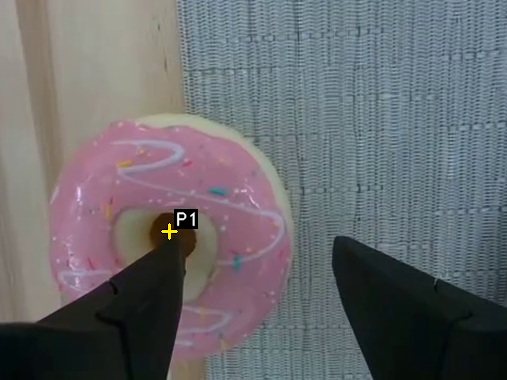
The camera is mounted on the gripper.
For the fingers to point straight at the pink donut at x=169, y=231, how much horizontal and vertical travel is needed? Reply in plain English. Correction is 2.9 cm left and 0.4 cm up.
